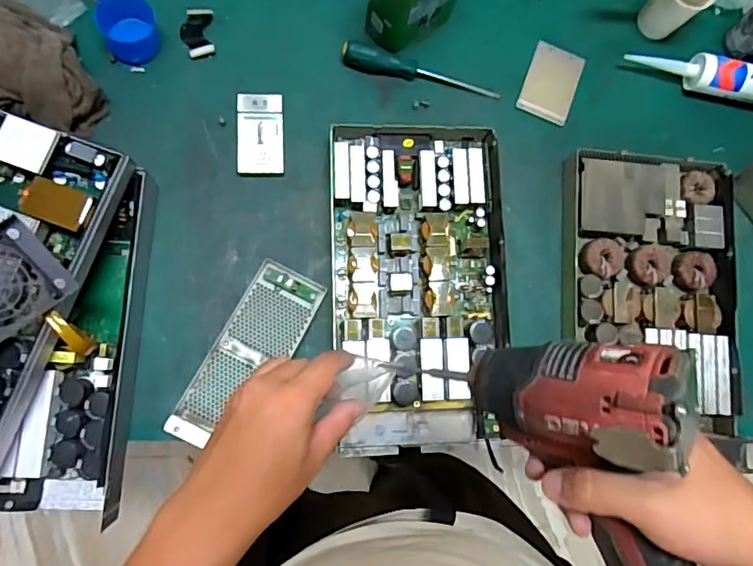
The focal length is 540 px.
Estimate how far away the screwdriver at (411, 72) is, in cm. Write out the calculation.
Opposite edges: (343, 43), (497, 99)
Actual span parallel to the image plane ≈ 21.6 cm
Apparent span = √((497 − 343)² + (99 − 43)²) = 164 px
Depth = focal length × actual span / apparent span = 540 × 21.6 / 164 = 71.1 cm
